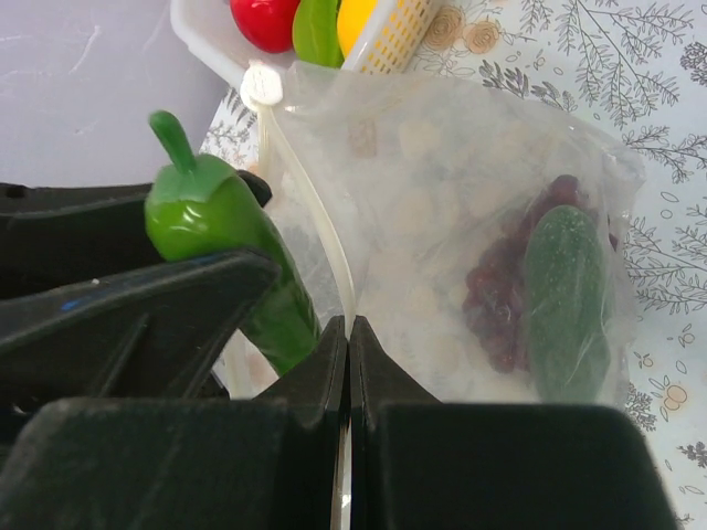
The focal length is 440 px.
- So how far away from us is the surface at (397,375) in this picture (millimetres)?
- Approximately 93 millimetres.
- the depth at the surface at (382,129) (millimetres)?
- Depth: 352 millimetres.
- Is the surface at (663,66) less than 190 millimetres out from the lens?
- No.
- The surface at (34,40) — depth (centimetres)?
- It's roughly 43.1 centimetres from the lens.
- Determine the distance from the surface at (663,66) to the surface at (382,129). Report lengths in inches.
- That's roughly 7.7 inches.
